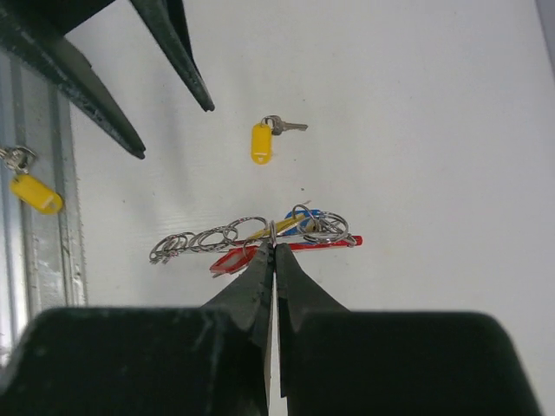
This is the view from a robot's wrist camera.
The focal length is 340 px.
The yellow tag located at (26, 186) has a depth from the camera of 31.1 cm.
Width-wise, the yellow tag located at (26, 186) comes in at 2.1 cm.
